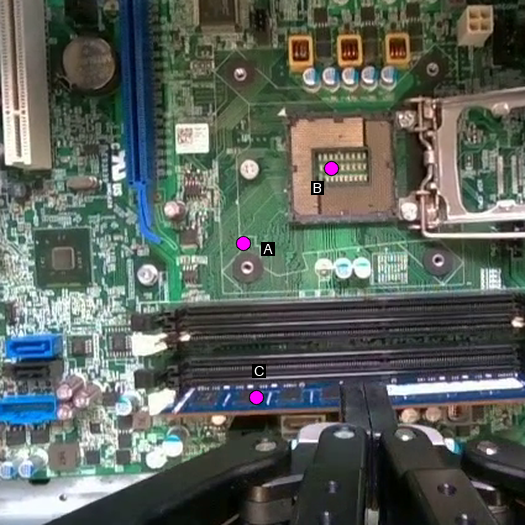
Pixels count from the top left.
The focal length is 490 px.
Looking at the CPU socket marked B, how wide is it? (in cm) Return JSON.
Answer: {"answer_cm": 3.9}
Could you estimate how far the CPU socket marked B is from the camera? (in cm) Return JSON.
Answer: {"answer_cm": 19.0}
